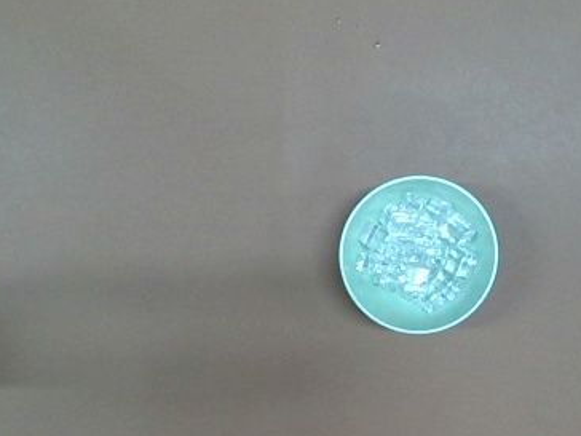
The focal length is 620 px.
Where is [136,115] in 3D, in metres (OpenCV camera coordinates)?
(-0.138, -0.092, 0.599)

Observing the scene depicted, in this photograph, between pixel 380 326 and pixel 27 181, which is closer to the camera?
pixel 380 326

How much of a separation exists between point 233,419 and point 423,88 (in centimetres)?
36.2

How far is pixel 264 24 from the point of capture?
1.893ft

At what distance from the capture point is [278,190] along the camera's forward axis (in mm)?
583

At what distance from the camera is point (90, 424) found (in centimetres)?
62.4

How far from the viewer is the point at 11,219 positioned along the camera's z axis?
0.623m

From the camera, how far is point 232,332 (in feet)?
1.958

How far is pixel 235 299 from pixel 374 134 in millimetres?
201

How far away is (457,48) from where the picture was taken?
552 mm

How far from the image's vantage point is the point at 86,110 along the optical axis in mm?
606

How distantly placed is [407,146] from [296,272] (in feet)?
0.512

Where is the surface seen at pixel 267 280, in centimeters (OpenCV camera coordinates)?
(-2.1, 5.9, 58.9)

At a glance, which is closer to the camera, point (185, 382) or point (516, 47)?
point (516, 47)

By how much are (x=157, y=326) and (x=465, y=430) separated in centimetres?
31.4

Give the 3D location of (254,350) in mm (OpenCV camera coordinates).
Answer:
(-34, 128, 594)

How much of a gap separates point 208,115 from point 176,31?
0.079 metres

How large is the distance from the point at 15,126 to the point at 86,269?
0.477 ft

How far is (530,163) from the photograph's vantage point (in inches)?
21.52

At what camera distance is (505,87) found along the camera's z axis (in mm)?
547

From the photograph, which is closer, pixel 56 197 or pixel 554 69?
pixel 554 69
